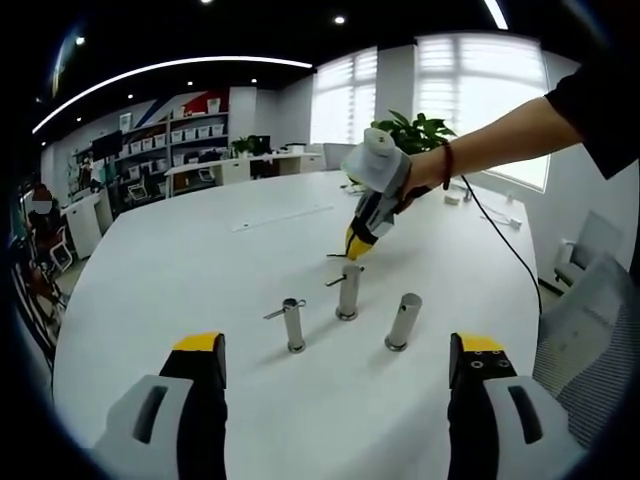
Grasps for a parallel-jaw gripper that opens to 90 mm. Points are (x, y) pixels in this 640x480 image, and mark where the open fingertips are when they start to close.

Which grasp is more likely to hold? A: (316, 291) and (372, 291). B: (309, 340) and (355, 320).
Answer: A

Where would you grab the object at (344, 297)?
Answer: [[314, 292], [375, 294]]

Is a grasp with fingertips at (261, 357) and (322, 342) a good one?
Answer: No

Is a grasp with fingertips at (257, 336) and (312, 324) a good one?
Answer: Yes

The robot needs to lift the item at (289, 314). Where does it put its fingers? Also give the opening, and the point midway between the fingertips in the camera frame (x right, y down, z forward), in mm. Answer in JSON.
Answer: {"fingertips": [[283, 355], [300, 305]], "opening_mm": 64, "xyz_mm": [-36, 77, 180]}

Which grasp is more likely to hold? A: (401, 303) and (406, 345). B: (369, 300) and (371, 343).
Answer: A

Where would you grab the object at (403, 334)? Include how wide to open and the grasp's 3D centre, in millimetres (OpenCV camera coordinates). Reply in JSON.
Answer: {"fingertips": [[371, 323], [432, 321]], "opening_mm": 63, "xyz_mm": [68, 77, 186]}

